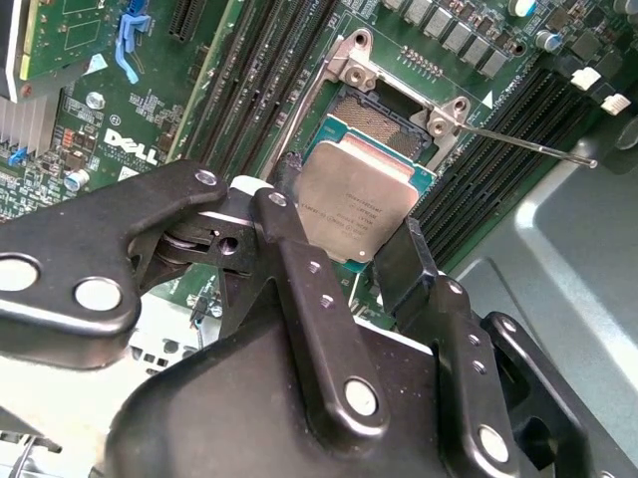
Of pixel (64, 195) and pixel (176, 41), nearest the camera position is pixel (176, 41).
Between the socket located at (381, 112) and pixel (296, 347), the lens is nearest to pixel (296, 347).
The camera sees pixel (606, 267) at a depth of 163 mm.
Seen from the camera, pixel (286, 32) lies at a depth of 165 mm.
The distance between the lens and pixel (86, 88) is 179 mm.
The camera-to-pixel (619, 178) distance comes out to 174 mm.
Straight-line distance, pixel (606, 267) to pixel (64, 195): 263 mm.
